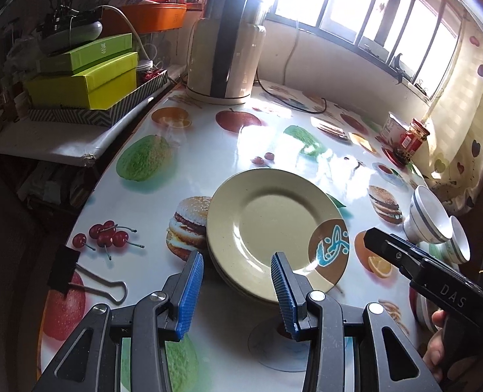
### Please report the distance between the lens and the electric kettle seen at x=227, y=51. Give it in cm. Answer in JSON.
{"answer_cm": 28.6}

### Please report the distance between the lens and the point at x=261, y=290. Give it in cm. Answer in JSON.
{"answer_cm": 14.6}

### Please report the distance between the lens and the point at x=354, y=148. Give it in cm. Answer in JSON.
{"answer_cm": 39.4}

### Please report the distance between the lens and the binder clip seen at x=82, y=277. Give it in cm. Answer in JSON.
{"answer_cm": 13.8}

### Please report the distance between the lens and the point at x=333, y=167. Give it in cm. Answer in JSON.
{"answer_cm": 32.1}

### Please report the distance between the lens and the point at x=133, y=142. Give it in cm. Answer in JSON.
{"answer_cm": 26.2}

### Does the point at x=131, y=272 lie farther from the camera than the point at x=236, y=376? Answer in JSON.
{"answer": true}

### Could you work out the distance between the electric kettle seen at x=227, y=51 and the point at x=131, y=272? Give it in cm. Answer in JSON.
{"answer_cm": 35.5}

